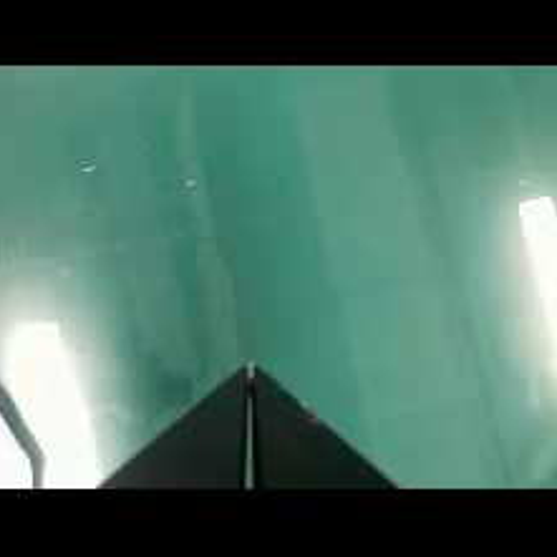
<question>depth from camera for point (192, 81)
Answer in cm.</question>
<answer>about 47.3 cm</answer>
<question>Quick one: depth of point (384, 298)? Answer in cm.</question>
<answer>about 47.9 cm</answer>
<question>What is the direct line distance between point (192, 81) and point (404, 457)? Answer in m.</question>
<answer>about 0.333 m</answer>
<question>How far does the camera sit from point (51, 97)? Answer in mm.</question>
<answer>about 447 mm</answer>
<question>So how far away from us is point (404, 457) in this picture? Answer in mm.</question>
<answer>about 464 mm</answer>
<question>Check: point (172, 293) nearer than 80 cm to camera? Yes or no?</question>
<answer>yes</answer>
